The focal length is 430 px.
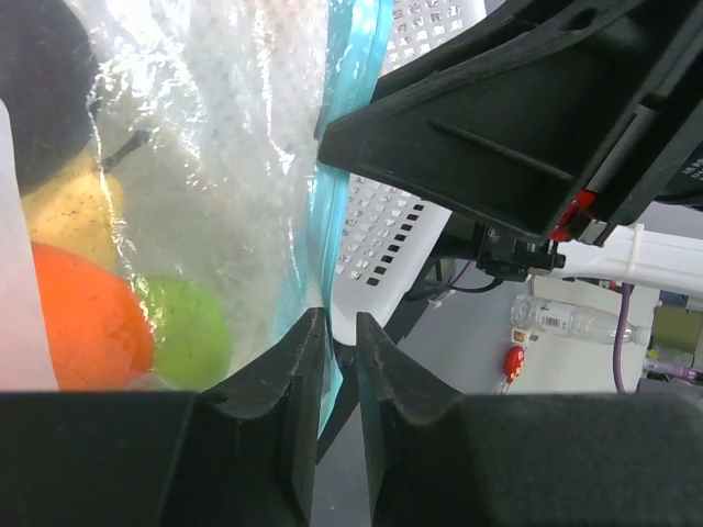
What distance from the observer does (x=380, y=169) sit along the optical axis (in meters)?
0.142

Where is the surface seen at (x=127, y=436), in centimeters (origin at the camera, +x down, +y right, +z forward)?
(1.2, -1.6, 3.1)

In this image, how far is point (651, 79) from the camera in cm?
11.6

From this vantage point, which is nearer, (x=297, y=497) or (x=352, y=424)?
(x=297, y=497)

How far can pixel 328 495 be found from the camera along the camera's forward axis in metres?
0.454

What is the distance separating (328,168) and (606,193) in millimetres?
93

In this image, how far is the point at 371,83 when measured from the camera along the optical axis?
0.464 ft

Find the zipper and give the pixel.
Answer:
(321, 220)

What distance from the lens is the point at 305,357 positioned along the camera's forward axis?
0.099m

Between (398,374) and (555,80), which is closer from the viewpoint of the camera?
(398,374)

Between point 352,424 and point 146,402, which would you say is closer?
point 146,402

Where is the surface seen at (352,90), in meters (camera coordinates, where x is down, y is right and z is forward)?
(-0.058, 0.003, 0.141)

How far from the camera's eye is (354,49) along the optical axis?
0.136 meters

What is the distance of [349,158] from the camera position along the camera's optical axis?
139 millimetres

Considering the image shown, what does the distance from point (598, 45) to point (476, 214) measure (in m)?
0.058

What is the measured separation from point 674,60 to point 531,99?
3.6cm

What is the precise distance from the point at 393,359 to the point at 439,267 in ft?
1.549

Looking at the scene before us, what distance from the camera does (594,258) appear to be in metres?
0.413
